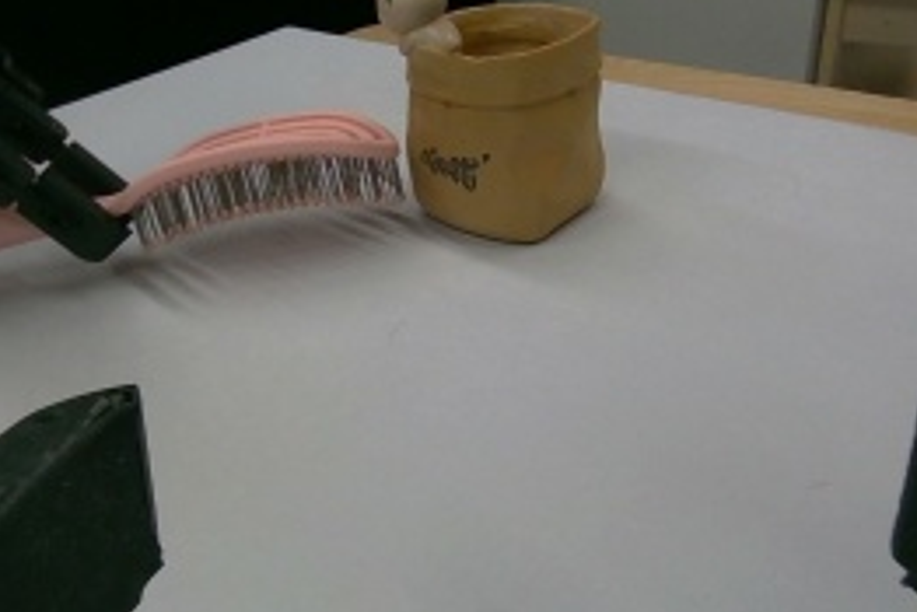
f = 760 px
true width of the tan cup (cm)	7.6
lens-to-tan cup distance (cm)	28.7
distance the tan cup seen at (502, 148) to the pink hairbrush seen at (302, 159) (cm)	8.7
